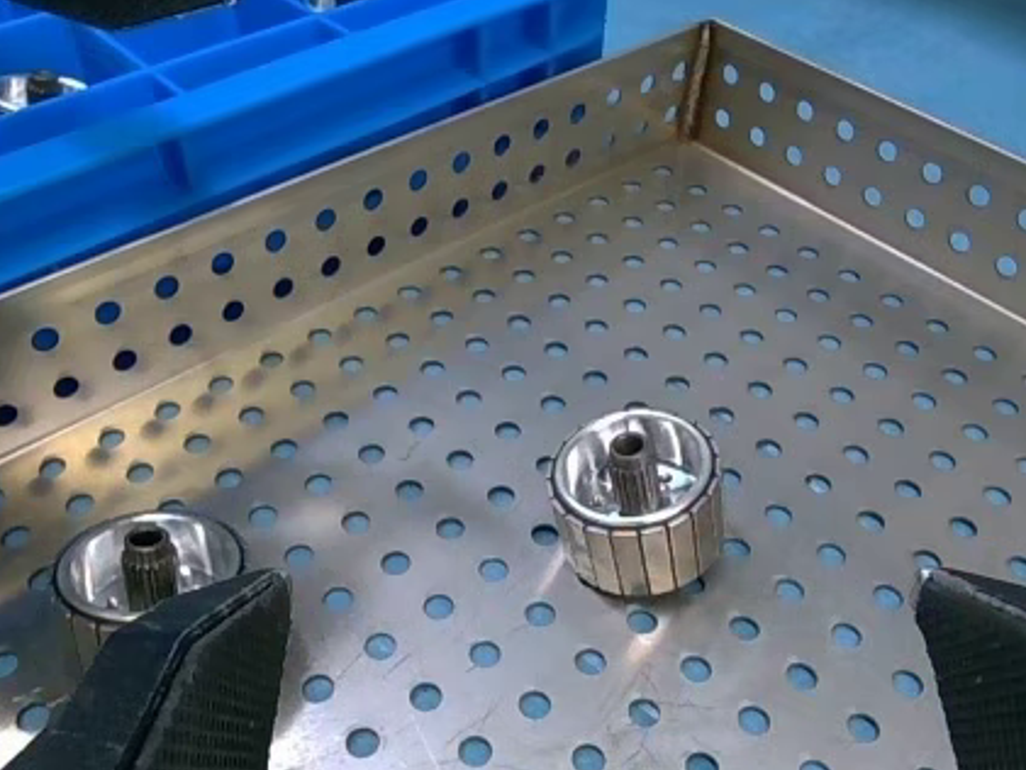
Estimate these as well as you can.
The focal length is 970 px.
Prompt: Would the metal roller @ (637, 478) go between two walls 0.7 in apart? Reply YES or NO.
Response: NO

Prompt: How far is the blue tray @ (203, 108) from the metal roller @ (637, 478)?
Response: 5 in

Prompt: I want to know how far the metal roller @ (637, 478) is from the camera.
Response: 8 in

